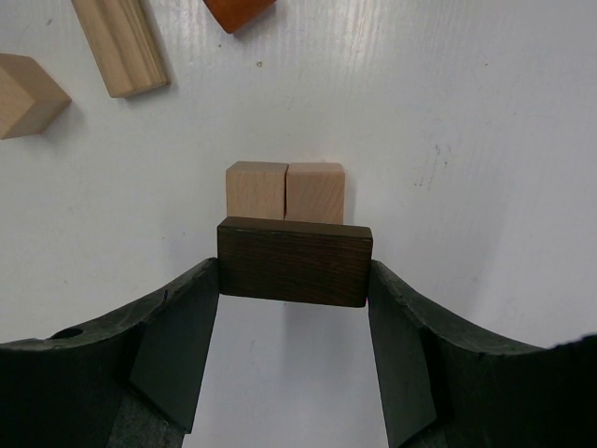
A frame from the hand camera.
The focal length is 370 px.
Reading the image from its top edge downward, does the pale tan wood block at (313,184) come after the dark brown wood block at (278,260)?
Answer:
no
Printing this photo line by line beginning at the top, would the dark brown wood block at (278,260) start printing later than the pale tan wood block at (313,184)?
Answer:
yes
